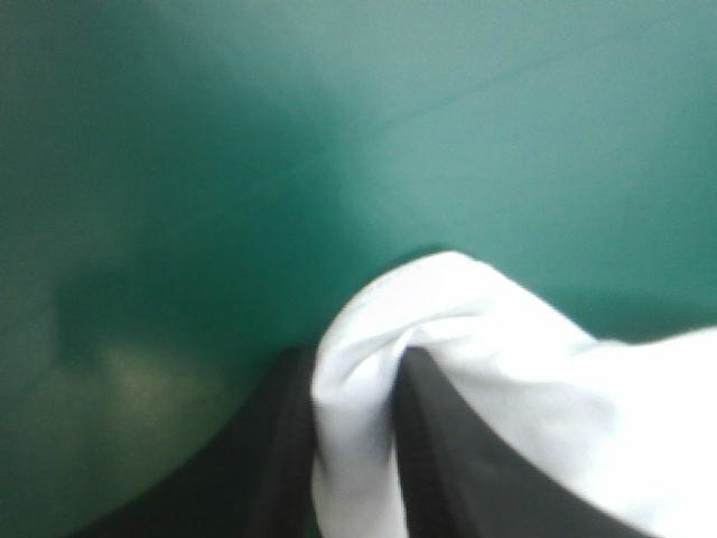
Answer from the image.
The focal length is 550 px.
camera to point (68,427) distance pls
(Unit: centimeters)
11.8 cm.

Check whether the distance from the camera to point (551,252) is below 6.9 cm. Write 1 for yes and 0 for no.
0

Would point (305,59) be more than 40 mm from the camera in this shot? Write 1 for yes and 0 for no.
1

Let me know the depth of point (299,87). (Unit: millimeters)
Roughly 109 mm from the viewpoint.

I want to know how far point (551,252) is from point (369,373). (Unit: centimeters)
About 4.8 cm, straight-line.

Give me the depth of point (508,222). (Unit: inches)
That's 4.7 in.

